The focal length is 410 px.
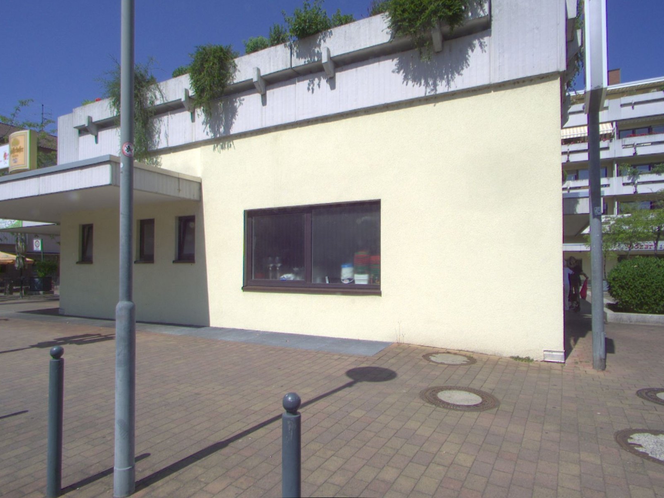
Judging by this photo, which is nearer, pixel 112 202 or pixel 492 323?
pixel 492 323

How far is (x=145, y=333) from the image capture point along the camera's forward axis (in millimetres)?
7743

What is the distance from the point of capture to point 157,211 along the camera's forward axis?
9.45 m

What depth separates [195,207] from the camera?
8907mm

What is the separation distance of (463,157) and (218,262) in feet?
17.1

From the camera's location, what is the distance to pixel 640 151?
98.5 feet

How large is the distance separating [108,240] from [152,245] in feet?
4.87

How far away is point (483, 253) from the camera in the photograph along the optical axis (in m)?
6.16

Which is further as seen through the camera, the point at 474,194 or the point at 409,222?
the point at 409,222

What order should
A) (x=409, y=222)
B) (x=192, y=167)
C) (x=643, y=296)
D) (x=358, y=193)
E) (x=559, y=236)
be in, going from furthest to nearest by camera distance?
(x=643, y=296) > (x=192, y=167) > (x=358, y=193) > (x=409, y=222) > (x=559, y=236)

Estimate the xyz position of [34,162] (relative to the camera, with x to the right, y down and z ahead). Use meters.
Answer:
(-6.14, -1.72, 8.32)

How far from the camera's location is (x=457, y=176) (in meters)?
6.39

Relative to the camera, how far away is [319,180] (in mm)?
7452

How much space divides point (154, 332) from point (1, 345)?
7.82 ft

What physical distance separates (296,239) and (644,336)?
8.18m

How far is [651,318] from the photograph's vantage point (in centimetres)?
993

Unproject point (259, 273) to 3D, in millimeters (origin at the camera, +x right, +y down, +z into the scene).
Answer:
(-1553, 503, 8712)

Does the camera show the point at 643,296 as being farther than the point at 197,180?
Yes

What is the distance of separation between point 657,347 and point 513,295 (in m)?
3.22

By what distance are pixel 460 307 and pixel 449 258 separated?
2.47ft

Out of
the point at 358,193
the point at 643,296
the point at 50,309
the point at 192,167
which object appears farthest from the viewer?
the point at 50,309

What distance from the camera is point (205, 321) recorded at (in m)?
8.62

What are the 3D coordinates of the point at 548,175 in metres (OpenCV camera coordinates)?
(3.05, -1.00, 5.80)
